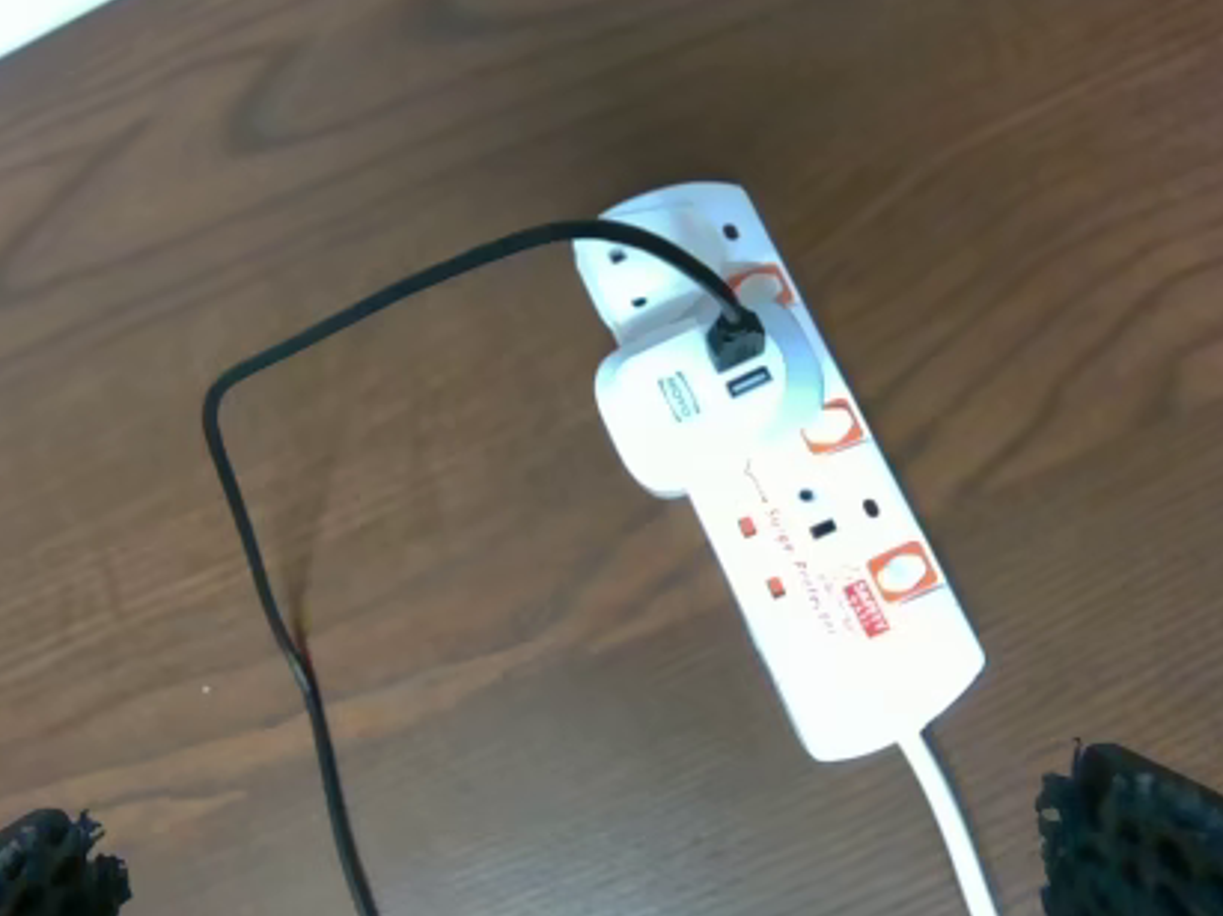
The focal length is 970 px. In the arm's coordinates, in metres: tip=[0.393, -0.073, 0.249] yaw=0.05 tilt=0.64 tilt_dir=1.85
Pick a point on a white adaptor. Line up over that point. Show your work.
White adaptor: at (739, 423)
Spot straight below the gripper: (665, 741)
Offset right in the image ~ 0.028 m
Offset up in the image ~ 0.099 m
Image right, in the arm's axes = (cos(yaw), sin(yaw)) = (cos(0.05), sin(0.05)) = (0.999, 0.050)
Image up, in the arm's axes = (-sin(yaw), cos(yaw)) = (-0.050, 0.999)
Move = offset right * image right + offset up * image up = 0.028 * (0.999, 0.050) + 0.099 * (-0.050, 0.999) = (0.023, 0.100) m
New position = tip + move = (0.393, -0.073) + (0.023, 0.100) = (0.416, 0.027) m
Length of the move = sqrt(0.023**2 + 0.100**2) = 0.103 m
Already lined up (within 0.02 m)? 0.103 >= 0.02, so no
